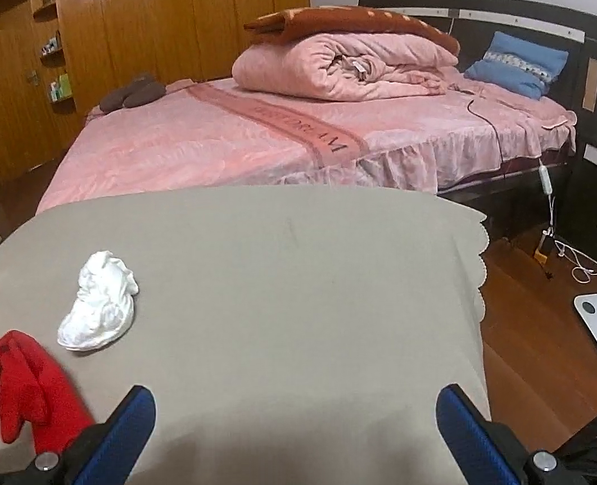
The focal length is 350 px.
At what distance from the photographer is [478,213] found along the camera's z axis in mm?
329

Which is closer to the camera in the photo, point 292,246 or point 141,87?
point 292,246

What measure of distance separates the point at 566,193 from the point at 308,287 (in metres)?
1.374

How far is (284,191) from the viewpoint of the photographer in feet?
1.154

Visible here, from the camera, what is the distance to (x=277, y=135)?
75.7 centimetres

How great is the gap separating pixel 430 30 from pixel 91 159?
116.2 cm

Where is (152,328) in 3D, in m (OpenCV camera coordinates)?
(-0.100, 0.056, 0.215)

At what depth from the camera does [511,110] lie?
1046 millimetres

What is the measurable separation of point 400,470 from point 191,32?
3.277m

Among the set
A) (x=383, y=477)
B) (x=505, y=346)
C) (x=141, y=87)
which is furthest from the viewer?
(x=141, y=87)

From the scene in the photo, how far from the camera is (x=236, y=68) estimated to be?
1295mm

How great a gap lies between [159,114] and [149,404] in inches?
49.11

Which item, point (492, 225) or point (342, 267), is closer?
point (342, 267)

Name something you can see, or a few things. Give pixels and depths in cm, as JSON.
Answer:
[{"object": "pink bed", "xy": [295, 135], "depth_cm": 74.8}, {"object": "red cloth", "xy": [25, 393], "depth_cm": 14.7}, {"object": "white wad", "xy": [98, 309], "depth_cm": 19.8}]

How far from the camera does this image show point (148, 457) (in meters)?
0.140

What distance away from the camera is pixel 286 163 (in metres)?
0.668

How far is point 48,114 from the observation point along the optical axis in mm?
2546

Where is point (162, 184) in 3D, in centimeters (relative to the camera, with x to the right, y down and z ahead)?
(-24.6, -11.3, 59.4)
